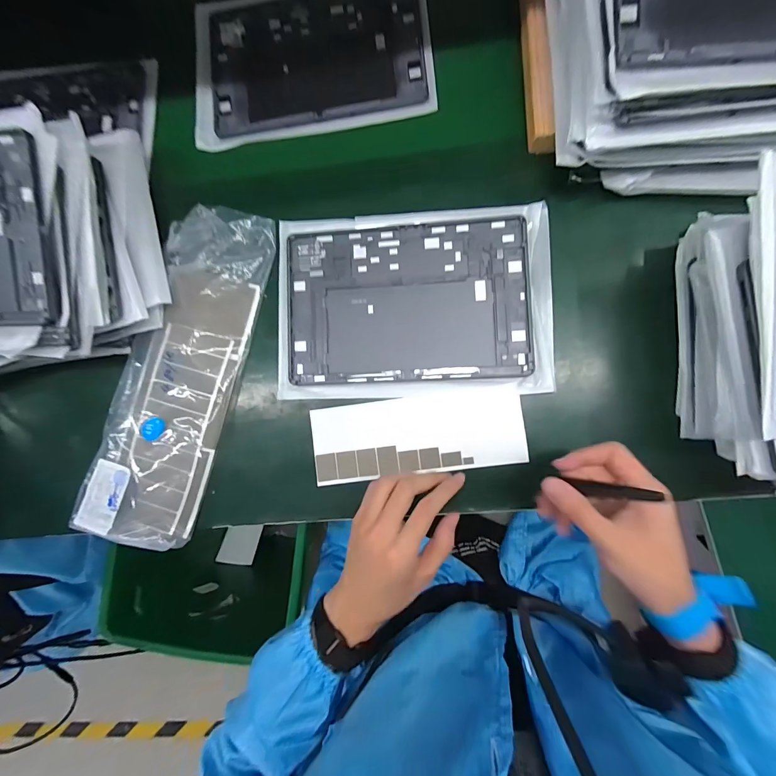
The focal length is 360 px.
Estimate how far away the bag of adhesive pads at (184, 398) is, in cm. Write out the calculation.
Edges: (233, 209), (123, 544)
Physical span: about 38.2 cm
Apparent span = sqrt((233 - 123)^2 + (544 - 209)^2) = 353 px
Depth = focal length * physical span / apparent span = 360 * 38.2 / 353 = 39.0 cm
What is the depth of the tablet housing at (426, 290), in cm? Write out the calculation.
Edges: (289, 310), (530, 296)
Physical span: about 25.7 cm
Apparent span = sqrt((530 - 289)^2 + (310 - 296)^2) = 241 px
Depth = focal length * physical span / apparent span = 360 * 25.7 / 241 = 38.4 cm
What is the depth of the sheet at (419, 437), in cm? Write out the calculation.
Edges: (313, 446), (524, 423)
Physical span: about 22.0 cm
Apparent span = sqrt((524 - 313)^2 + (446 - 423)^2) = 212 px
Depth = focal length * physical span / apparent span = 360 * 22.0 / 212 = 37.4 cm
